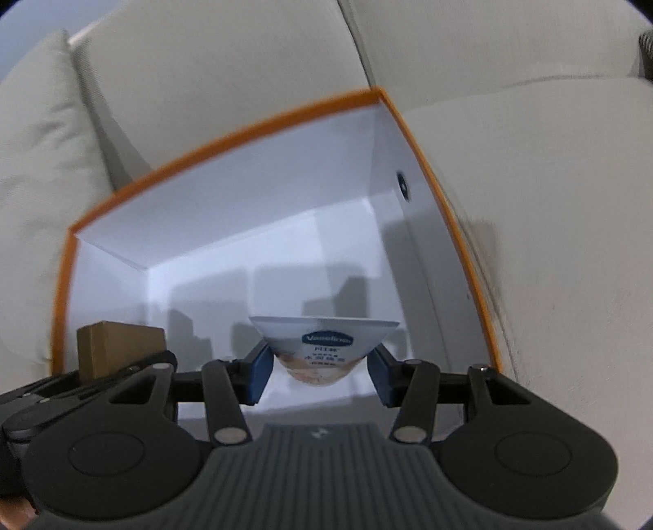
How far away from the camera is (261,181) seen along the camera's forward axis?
0.229 meters

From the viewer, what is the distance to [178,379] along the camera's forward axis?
0.078m

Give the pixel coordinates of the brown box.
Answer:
(118, 342)

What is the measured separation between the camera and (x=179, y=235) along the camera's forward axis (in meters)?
0.268

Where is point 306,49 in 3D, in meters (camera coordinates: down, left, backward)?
(-0.208, 0.020, -0.226)

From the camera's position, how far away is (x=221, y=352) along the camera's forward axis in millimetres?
252

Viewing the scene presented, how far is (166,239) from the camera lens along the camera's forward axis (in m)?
0.267

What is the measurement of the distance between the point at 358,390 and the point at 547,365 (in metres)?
0.150

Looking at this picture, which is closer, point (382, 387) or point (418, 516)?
point (418, 516)

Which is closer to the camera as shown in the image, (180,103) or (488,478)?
(488,478)

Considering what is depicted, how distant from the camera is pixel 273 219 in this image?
0.278 meters

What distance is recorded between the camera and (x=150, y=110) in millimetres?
253

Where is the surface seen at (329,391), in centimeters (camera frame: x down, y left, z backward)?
(8.9, 0.0, -21.7)

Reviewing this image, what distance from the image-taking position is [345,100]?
173 mm

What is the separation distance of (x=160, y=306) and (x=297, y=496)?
305 mm

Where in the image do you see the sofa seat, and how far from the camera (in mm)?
(550, 203), 225 mm

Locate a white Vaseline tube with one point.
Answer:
[326,347]

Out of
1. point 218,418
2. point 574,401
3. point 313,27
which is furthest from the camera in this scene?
point 313,27

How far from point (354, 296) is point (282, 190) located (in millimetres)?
105

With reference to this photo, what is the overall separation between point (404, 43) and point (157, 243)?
1.056 ft
